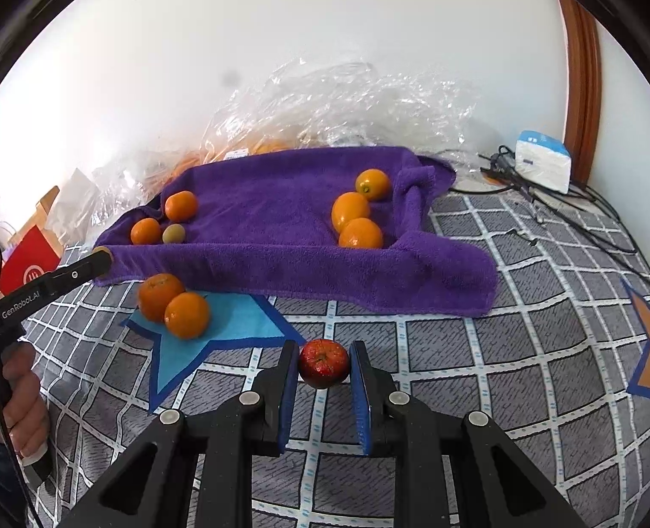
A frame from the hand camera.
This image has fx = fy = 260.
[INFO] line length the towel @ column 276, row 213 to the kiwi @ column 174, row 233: 4.3 in
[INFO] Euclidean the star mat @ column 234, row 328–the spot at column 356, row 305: 3.3 in
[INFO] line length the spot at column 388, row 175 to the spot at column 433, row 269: 7.0 in
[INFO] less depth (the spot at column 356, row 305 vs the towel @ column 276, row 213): the spot at column 356, row 305
